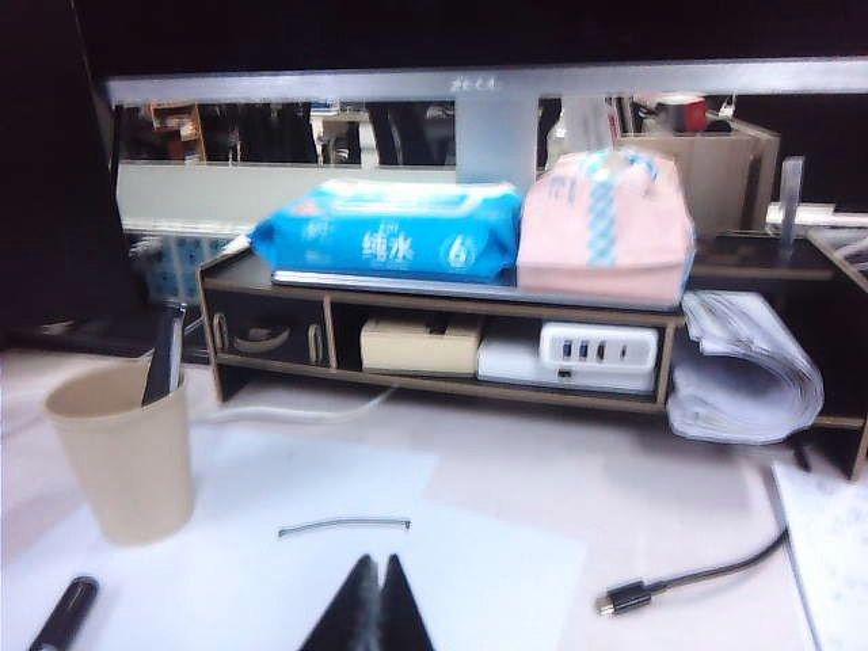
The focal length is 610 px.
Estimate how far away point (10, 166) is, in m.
0.502
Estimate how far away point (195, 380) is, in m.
0.565
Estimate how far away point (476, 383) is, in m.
0.465
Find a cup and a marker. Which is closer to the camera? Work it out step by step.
Cup: pixel (125, 455), depth: about 33.6 cm
Marker: pixel (61, 613), depth: about 30.4 cm
Depths: 30.4 < 33.6
Closer: marker
